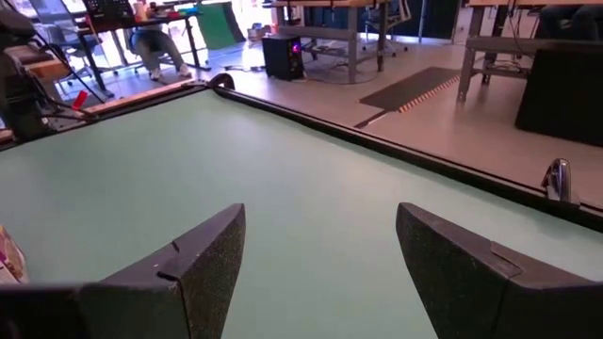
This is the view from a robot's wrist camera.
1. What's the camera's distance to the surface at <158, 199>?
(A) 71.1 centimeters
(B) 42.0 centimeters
B
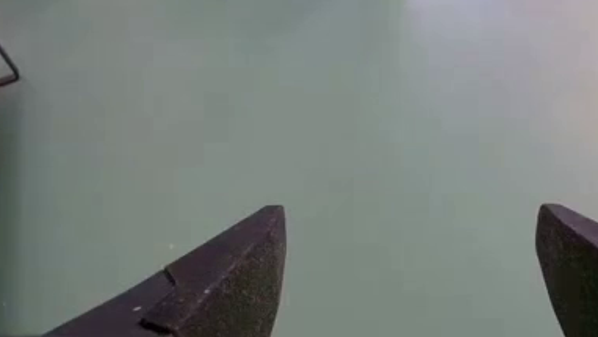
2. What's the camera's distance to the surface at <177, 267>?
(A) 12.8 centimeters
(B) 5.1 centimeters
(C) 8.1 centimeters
C
